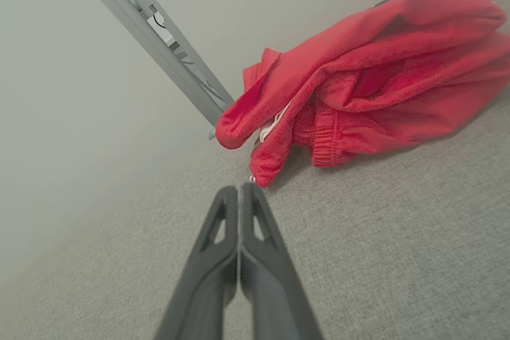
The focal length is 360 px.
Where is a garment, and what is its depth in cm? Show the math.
Location: (377, 86)
Edge pixels: (224, 146), (498, 32)
Apparent size = √((498 − 224)² + (146 − 32)²) = 297 px
Actual size ≈ 19.5 cm
Distance = focal length × actual size ÷ apparent size = 360 × 19.5 ÷ 297 = 23.6 cm
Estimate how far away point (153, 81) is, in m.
0.71
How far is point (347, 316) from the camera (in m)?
0.19
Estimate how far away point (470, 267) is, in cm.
16.6
